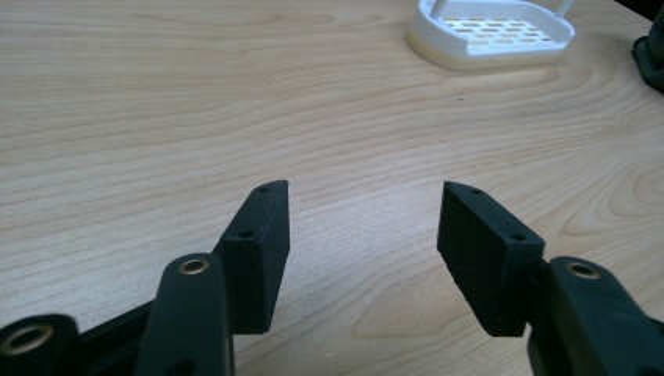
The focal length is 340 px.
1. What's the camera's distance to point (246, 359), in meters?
0.110
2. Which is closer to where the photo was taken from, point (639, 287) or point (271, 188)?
point (271, 188)
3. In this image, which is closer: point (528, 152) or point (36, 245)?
point (36, 245)
